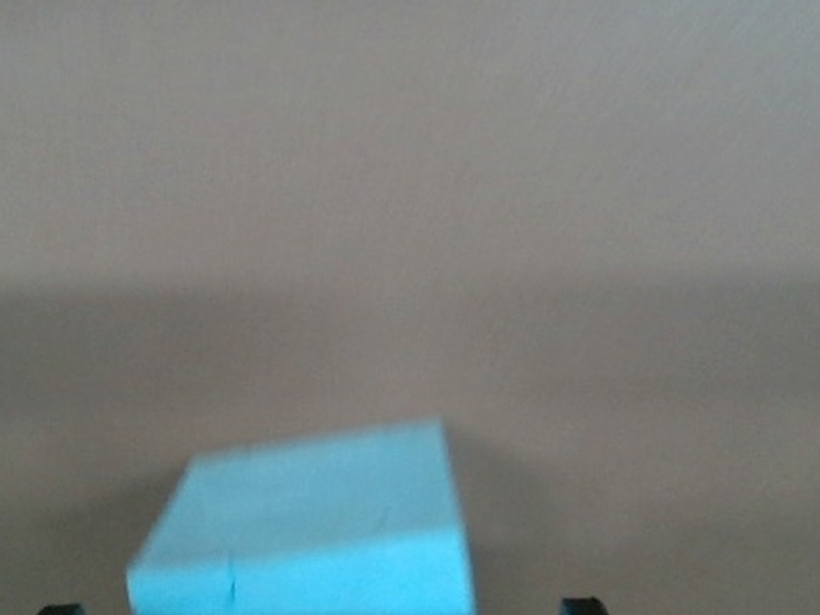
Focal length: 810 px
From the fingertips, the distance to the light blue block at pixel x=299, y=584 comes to 3.1 cm.
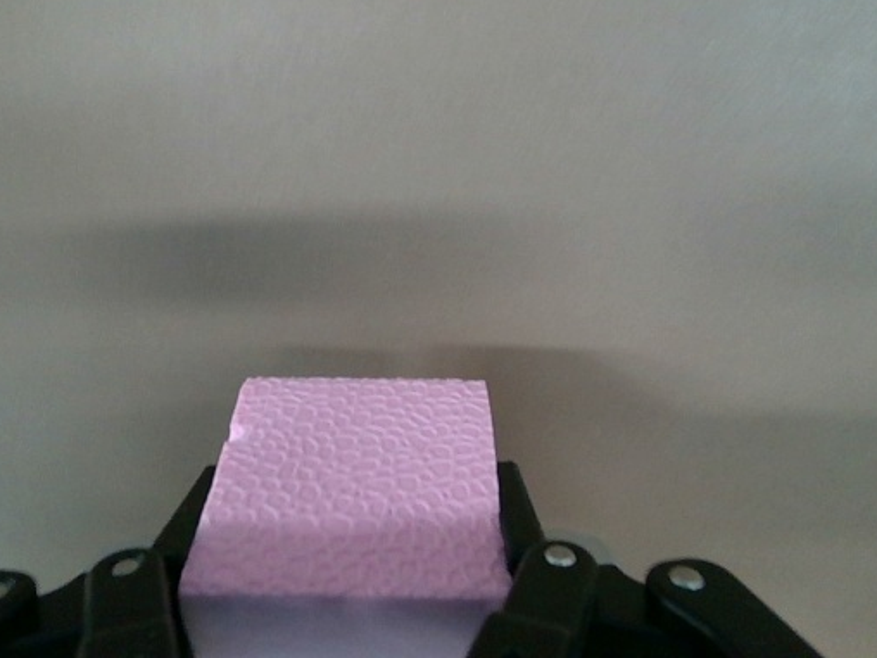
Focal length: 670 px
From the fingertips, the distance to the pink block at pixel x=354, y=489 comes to 4.0 cm.
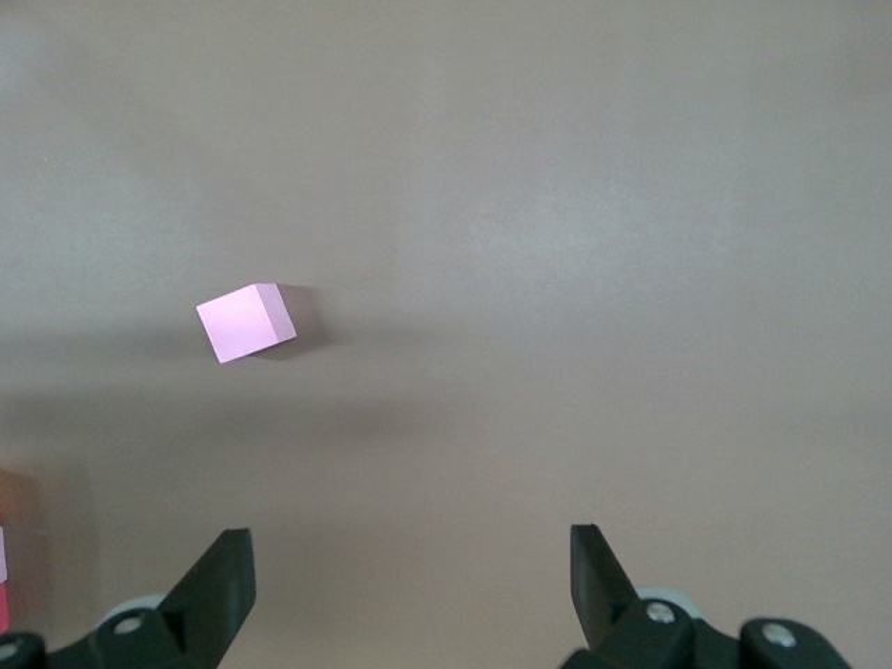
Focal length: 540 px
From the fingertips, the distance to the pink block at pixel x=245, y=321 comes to 39.0 cm.
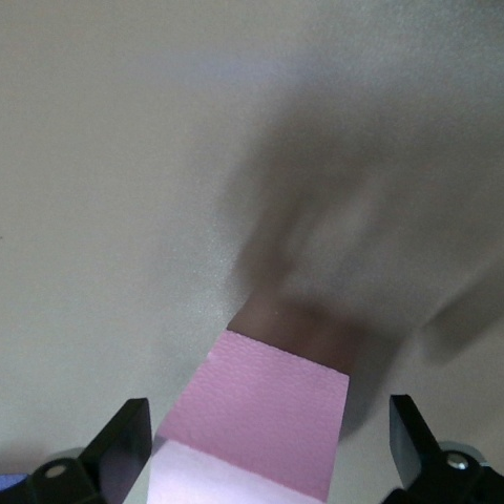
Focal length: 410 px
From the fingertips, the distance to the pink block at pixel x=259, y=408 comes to 1.7 cm.
